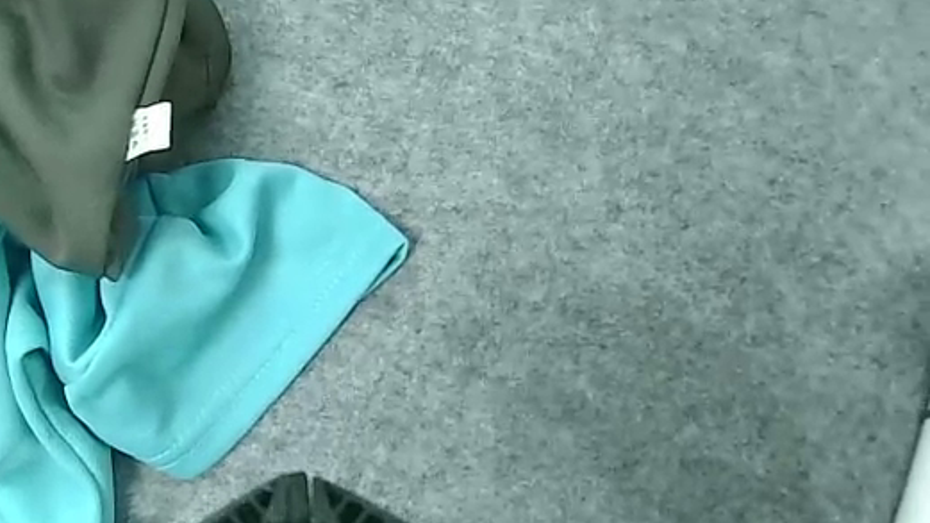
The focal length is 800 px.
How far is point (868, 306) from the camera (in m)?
0.265
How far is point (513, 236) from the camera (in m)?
0.270
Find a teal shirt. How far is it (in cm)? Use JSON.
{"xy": [11, 366], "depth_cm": 22.7}
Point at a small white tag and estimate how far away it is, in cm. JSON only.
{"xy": [150, 134], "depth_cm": 21.5}
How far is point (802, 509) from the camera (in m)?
0.257
